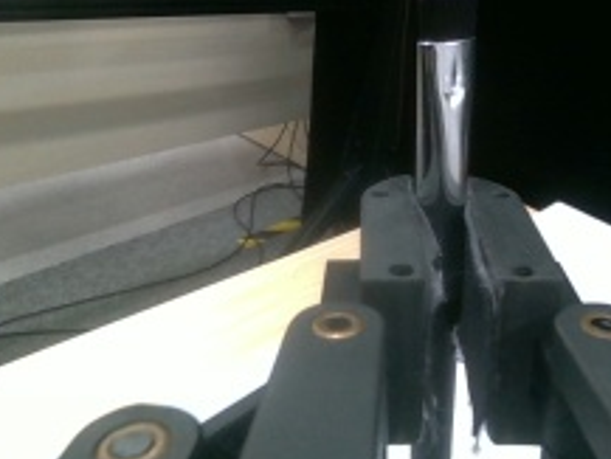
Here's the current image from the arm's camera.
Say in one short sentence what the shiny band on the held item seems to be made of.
The shiny band seems to be made of polished metal.

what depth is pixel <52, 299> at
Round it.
1.5 m

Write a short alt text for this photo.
A dark robotic gripper holds an upright object with a shiny silver band above a pale tabletop.

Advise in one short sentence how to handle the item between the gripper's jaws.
Keep a steady, gentle grip on the slim item so that it doesn't slip or tilt.

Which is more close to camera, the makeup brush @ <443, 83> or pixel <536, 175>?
The makeup brush @ <443, 83>

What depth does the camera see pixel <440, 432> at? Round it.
0.1 m

